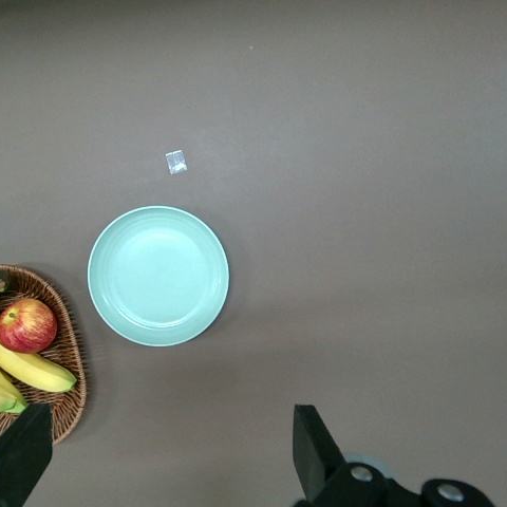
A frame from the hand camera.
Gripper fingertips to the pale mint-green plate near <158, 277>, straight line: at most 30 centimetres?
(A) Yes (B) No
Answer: (B)
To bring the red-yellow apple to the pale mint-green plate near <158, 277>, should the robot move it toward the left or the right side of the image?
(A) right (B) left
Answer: (A)
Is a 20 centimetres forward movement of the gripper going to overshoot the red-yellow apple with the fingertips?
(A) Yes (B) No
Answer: (B)
